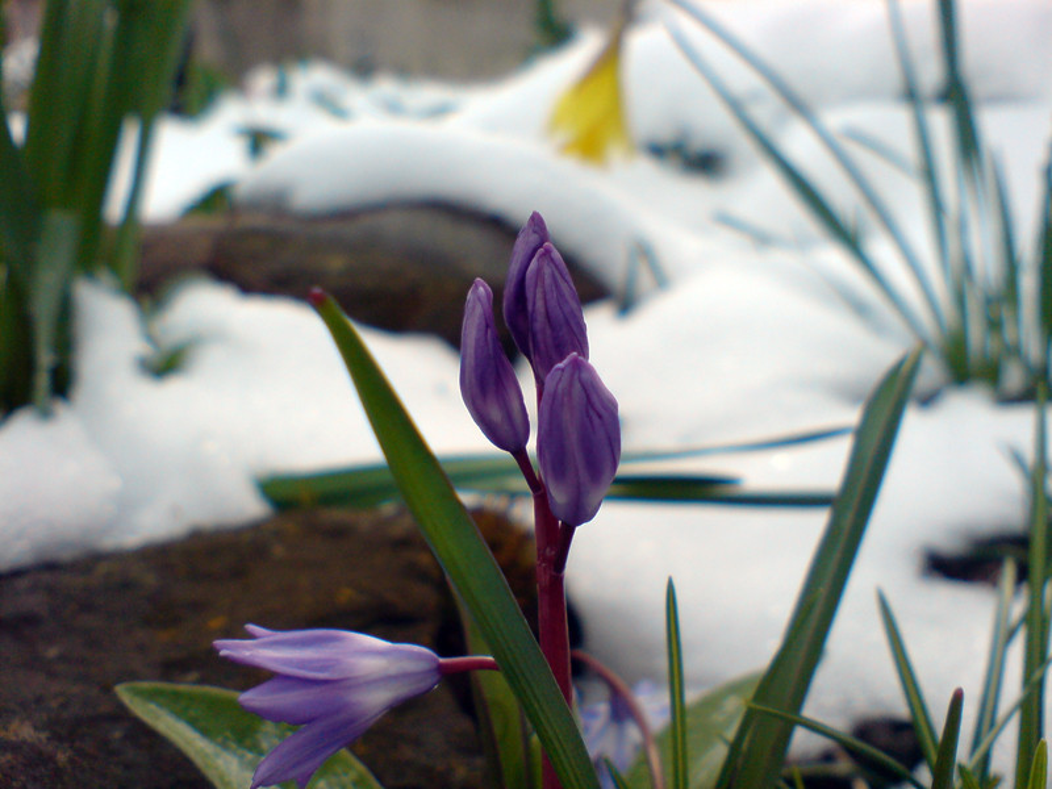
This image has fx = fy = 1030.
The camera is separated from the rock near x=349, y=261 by 27.0 cm.
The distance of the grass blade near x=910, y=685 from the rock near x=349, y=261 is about 20.3 cm.
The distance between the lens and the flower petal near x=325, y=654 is 7.3 cm.
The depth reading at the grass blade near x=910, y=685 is 9.5 cm.
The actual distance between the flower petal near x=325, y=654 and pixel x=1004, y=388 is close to 17.1 cm.
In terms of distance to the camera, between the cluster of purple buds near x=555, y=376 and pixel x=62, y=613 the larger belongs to pixel x=62, y=613.
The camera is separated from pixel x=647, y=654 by 14.5 cm.
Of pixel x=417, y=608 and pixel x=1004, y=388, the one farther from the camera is pixel x=1004, y=388.
